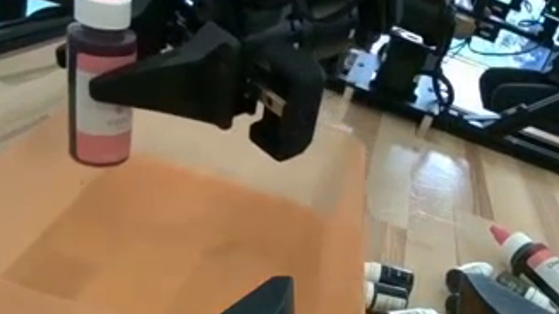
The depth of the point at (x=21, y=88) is 49 centimetres.
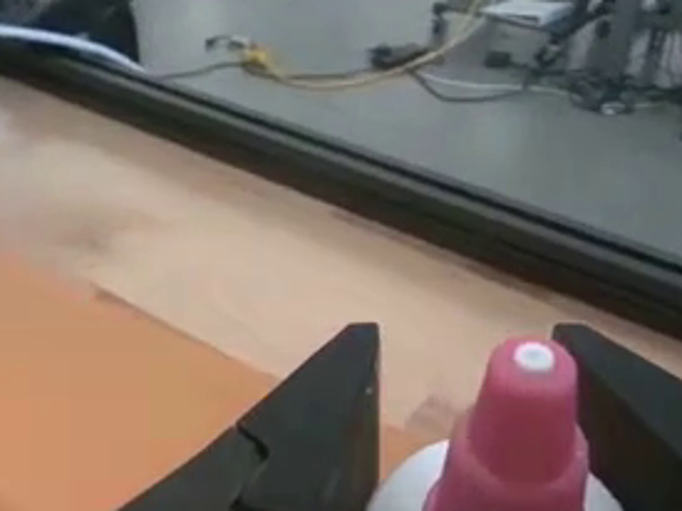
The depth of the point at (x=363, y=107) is 256 centimetres.
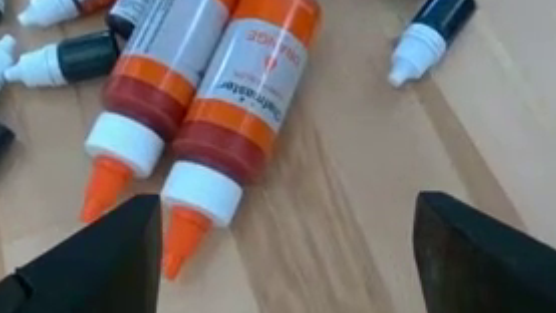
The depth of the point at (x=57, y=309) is 7 centimetres.
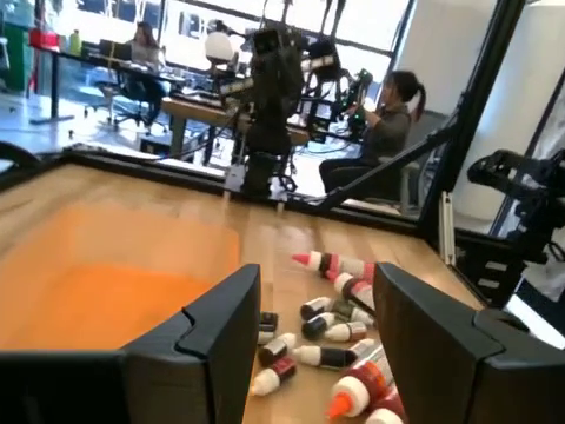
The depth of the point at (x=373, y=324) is 44 centimetres.
